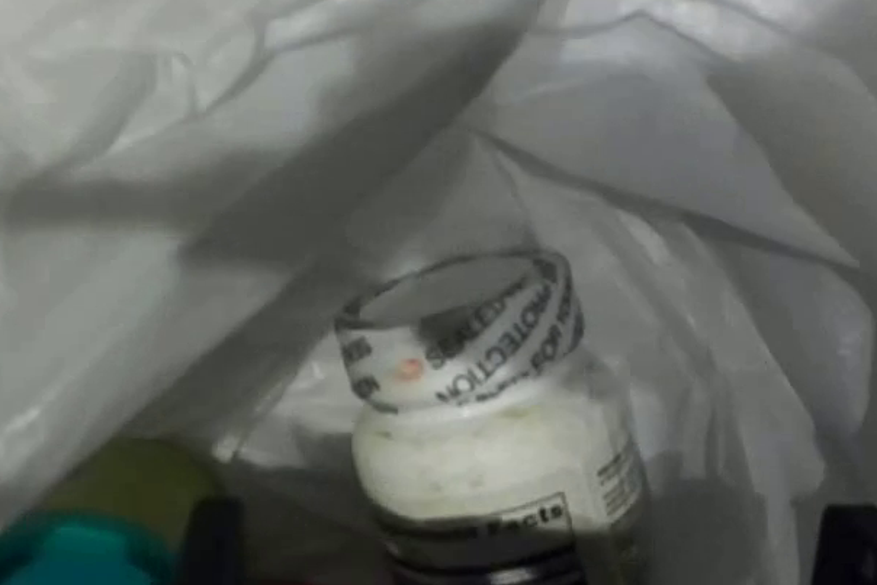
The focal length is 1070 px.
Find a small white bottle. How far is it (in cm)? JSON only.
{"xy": [498, 462], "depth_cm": 16.2}
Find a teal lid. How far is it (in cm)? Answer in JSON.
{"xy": [67, 566], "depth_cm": 16.5}
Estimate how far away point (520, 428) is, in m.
0.162
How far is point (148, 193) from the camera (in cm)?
13.8
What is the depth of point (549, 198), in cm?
18.2
